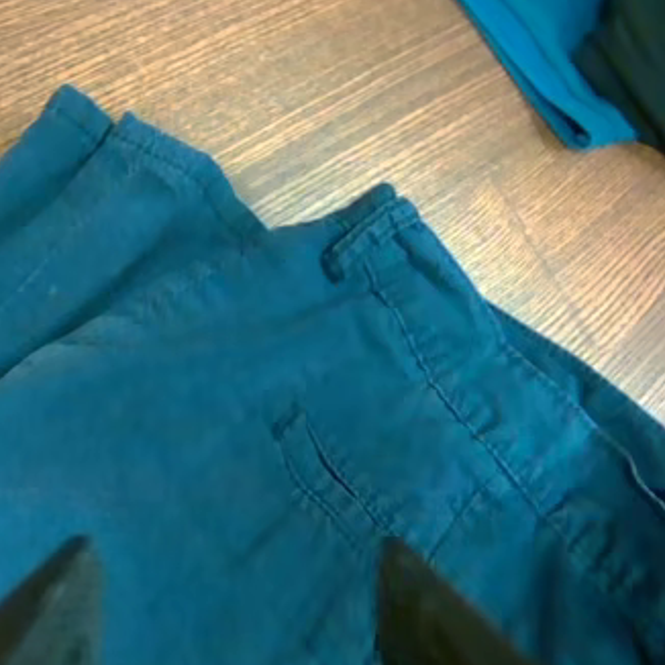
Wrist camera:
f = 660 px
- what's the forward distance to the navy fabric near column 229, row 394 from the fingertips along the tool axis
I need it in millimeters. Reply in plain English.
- Along the tool axis, the navy fabric near column 229, row 394 sits beyond the tool tip by 112 millimeters.
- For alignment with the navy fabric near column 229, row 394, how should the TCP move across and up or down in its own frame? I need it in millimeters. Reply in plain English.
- Aligning the claw with the navy fabric near column 229, row 394 in the end effector's frame takes 3 millimeters to the left and 39 millimeters down.
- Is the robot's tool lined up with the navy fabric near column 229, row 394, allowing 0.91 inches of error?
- no
